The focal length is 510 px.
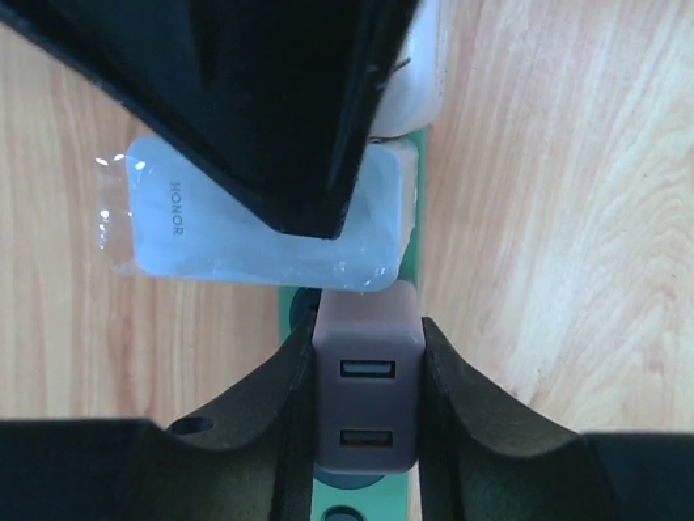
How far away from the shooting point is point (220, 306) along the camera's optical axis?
20.3cm

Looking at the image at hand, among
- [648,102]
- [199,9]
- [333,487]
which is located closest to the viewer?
[199,9]

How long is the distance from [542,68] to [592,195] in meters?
0.046

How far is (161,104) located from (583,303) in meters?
0.162

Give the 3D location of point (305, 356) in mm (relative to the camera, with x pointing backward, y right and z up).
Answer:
(-110, -9, -21)

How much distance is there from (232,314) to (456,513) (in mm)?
151

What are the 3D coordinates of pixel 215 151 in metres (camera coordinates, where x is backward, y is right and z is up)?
(-0.075, -0.019, 0.016)

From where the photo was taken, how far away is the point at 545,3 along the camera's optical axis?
15.8cm

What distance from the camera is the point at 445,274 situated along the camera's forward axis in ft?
0.610

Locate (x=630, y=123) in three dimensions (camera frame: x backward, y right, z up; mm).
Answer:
(-163, 94, 45)

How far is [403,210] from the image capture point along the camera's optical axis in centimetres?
9.8

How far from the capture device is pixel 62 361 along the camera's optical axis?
0.727 ft

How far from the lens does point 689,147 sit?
0.162 m

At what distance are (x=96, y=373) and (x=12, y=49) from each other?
0.129m

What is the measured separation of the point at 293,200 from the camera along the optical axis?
83mm

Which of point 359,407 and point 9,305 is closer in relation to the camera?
point 359,407

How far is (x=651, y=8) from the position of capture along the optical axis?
15.3cm

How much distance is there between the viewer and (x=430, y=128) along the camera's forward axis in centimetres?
17.3

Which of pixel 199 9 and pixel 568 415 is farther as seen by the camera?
pixel 568 415

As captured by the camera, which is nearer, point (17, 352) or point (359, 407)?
point (359, 407)

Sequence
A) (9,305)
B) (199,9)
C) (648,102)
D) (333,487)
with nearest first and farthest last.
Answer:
(199,9) < (648,102) < (333,487) < (9,305)

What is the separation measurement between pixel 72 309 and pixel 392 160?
17.6 cm

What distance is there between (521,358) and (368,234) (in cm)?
12.0
